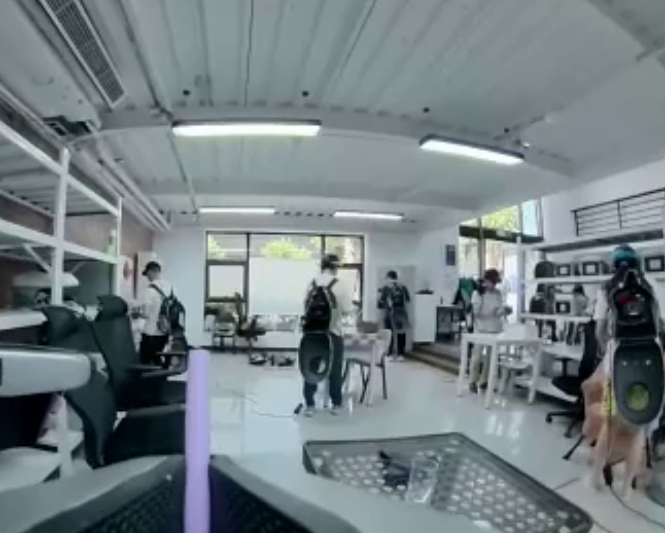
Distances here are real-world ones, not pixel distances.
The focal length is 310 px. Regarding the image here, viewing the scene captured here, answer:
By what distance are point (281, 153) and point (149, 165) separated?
1734mm

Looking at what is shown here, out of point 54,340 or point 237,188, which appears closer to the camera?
point 54,340

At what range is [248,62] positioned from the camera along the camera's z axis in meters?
2.16

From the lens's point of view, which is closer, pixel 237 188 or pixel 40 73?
pixel 40 73

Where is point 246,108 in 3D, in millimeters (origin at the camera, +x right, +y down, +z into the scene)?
(-700, -1484, 2713)

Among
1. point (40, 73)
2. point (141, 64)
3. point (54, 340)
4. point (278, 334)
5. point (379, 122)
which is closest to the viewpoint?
point (54, 340)

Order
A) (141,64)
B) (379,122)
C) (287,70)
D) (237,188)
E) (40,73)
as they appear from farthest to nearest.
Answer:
(237,188) > (379,122) > (287,70) > (141,64) > (40,73)

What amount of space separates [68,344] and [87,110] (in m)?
1.78

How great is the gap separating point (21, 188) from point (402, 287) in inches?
227.55

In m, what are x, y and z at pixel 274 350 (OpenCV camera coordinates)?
(-0.959, 1.482, 5.344)

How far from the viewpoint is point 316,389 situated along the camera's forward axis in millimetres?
3050

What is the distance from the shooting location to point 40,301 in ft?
4.01

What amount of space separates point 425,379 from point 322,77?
413.3 centimetres

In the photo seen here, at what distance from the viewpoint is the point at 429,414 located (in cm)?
323.3

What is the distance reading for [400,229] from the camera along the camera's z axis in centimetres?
614.0

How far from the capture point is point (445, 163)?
13.621 ft

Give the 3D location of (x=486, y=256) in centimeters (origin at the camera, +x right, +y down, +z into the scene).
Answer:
(310.9, -24.7, 656.5)

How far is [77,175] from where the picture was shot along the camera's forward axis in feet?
8.31

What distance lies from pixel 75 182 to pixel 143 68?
1.11 metres

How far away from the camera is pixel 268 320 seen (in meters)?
5.18

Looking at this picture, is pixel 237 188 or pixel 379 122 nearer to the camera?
pixel 379 122

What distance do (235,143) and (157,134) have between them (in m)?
0.88

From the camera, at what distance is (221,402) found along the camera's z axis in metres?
2.97
